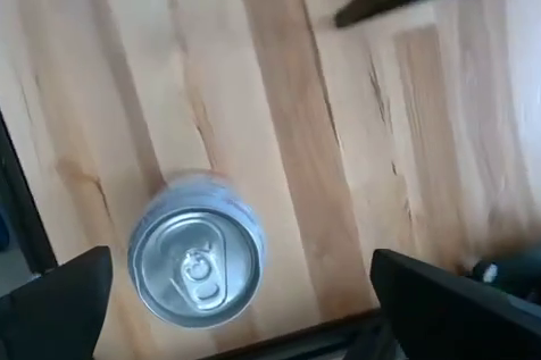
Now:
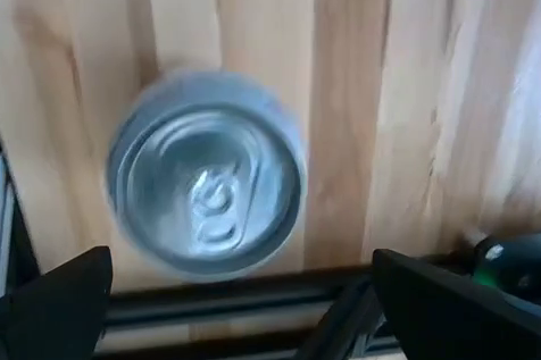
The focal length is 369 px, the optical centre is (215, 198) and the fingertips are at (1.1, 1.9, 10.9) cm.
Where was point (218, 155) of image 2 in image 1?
[196, 240]
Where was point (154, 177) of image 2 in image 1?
[157, 261]
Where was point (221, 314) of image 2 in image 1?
out of view
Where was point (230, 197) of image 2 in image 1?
[210, 266]
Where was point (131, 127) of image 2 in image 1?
[137, 232]
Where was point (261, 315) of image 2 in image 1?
out of view
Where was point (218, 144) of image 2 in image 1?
[195, 233]
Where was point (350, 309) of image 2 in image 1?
[367, 351]
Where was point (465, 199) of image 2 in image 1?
[448, 228]
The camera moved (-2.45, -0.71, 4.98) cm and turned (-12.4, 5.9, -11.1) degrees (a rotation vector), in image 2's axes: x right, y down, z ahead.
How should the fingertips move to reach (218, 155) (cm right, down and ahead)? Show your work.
Match in image 1: (196, 240)
Lens distortion: small
With the camera's turn undone = (196, 240) rotated by (12.4, -5.9, 11.1) degrees = (158, 152)
Shift in x = 158 − 218 = -60 px
Pixels from centre = 158 − 215 = -57 px
Depth = (focal length × move right − pixels from centre × move ahead) ÷ shift = (369 × (-2.45) − (-57) × 4.98) ÷ (-60) = (-904.05 − (-283.86)) ÷ (-60) = -620.19 ÷ (-60) = 10.3 cm
Right of the camera = (x − centre x) × depth ÷ focal length = (218 − 215) × 10.3 ÷ 369 = 0.1 cm
Down from the camera = (y − centre y) × depth ÷ focal length = (155 − 198) × 10.3 ÷ 369 = -1.2 cm
Offset = (right, down, depth) − fingertips = (0.1, -1.2, 10.3) − (1.1, 1.9, 10.9) = (-1.0, -3.1, -0.6) cm
Is that point where the fingertips would close? no
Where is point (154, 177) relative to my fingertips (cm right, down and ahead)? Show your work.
Match in image 1: (157, 261)
Lens distortion: small
With the camera's turn undone = (157, 261) rotated by (12.4, -5.9, 11.1) degrees = (115, 165)
Shift in x = 115 − 154 = -39 px
Pixels from centre = 115 − 215 = -100 px
Depth = (focal length × move right − pixels from centre × move ahead) ÷ shift = (369 × (-2.45) − (-100) × 4.98) ÷ (-39) = (-904.05 − (-498)) ÷ (-39) = -406.05 ÷ (-39) = 10.4 cm
Right of the camera = (x − centre x) × depth ÷ focal length = (154 − 215) × 10.4 ÷ 369 = -1.7 cm
Down from the camera = (y − centre y) × depth ÷ focal length = (177 − 198) × 10.4 ÷ 369 = -0.6 cm
Offset = (right, down, depth) − fingertips = (-1.7, -0.6, 10.4) − (1.1, 1.9, 10.9) = (-2.8, -2.5, -0.5) cm
Is that point where the fingertips would close? no
